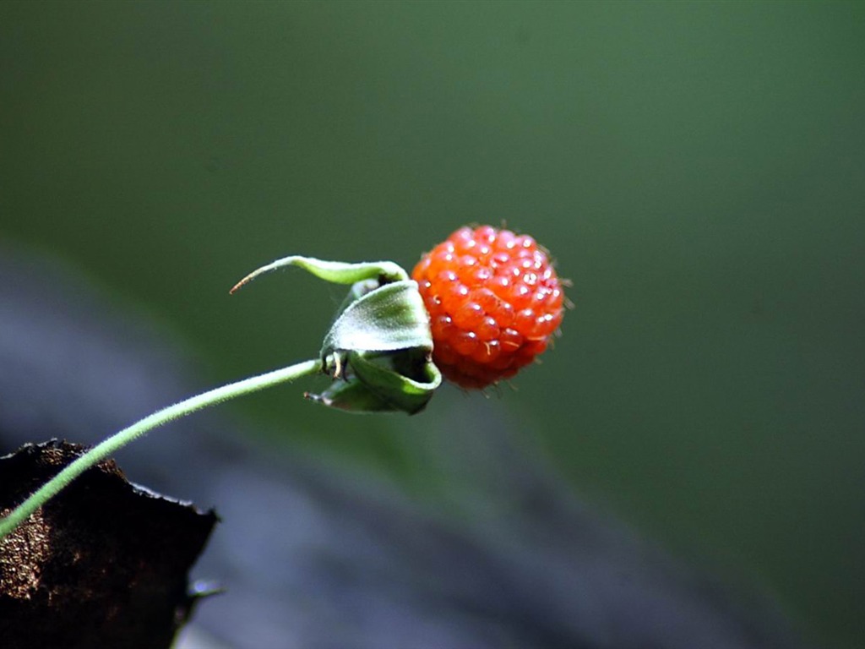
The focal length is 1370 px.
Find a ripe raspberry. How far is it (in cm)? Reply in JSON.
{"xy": [488, 302], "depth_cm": 11.0}
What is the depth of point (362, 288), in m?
0.111
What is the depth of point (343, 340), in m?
0.107
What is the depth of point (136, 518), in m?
0.107
